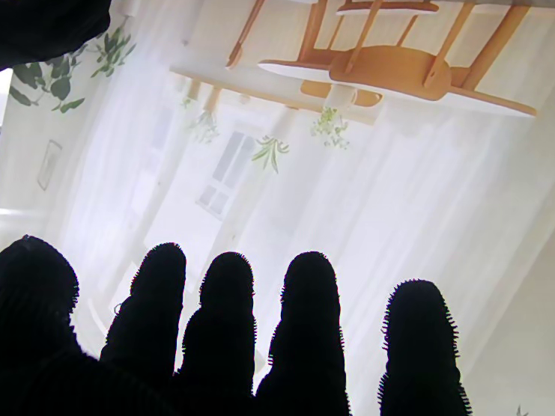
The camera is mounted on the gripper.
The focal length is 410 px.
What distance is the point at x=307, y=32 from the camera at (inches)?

27

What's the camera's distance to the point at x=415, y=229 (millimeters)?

520

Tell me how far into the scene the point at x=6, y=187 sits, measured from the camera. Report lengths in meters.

1.20

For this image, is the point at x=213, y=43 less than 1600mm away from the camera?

Yes.

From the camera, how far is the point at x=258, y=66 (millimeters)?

736

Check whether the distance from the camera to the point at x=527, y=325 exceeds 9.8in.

Yes.

